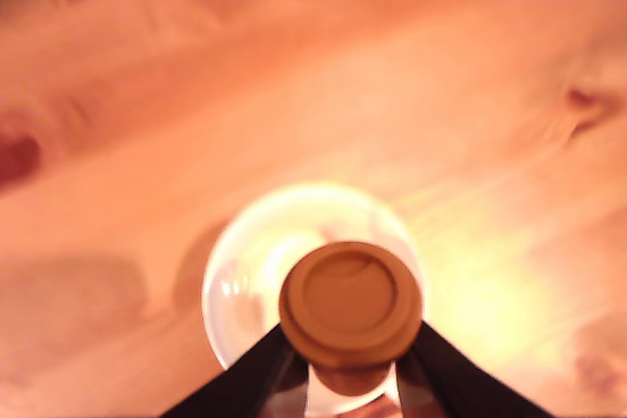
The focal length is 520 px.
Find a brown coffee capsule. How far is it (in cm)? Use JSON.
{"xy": [351, 304], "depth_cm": 9.4}
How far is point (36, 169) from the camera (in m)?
0.265
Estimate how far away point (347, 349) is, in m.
0.089
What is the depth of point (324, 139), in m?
0.273
